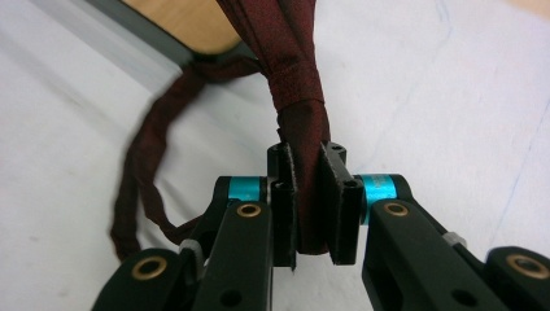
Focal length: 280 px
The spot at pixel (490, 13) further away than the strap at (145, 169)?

Yes

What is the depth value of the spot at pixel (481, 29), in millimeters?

196 mm

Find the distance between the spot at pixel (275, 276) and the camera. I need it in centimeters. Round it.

13 cm

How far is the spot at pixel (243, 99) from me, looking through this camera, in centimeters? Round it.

17 cm

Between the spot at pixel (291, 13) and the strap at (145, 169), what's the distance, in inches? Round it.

4 in

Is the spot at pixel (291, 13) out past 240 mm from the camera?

No

